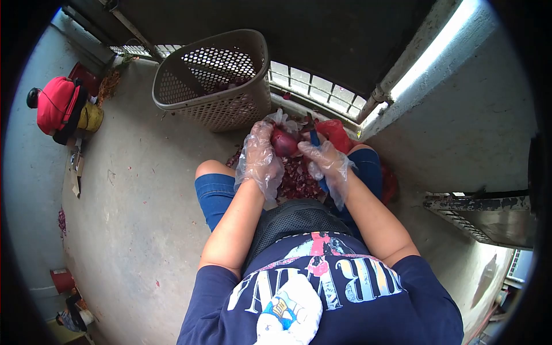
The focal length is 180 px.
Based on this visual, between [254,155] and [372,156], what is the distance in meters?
0.351

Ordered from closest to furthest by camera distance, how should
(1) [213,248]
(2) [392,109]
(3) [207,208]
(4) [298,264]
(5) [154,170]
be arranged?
(4) [298,264] < (1) [213,248] < (3) [207,208] < (2) [392,109] < (5) [154,170]

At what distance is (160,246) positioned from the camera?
85.9cm

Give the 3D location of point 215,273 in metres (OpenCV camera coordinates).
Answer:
(-0.099, 0.166, 0.255)

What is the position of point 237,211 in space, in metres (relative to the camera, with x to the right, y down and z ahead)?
(-0.063, 0.063, 0.303)

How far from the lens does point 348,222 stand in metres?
0.361

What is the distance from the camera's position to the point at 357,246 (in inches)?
11.33

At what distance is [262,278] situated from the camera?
0.690ft

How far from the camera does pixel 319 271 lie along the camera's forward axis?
0.211 meters

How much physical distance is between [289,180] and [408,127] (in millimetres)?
528

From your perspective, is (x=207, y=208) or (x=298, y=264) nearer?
(x=298, y=264)

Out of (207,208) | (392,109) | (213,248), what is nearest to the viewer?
(213,248)

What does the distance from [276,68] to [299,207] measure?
894 millimetres

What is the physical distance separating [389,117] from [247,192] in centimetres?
52.9

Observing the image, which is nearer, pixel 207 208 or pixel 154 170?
pixel 207 208

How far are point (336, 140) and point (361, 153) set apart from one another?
19.3 cm

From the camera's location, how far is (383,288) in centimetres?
15.0

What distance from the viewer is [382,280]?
0.161 m

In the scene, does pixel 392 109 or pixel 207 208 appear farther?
pixel 392 109

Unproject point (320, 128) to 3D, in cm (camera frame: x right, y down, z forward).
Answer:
(19.9, -20.0, 71.9)

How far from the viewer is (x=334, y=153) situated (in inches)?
12.33

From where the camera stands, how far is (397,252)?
24.5cm

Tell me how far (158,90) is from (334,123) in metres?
0.710
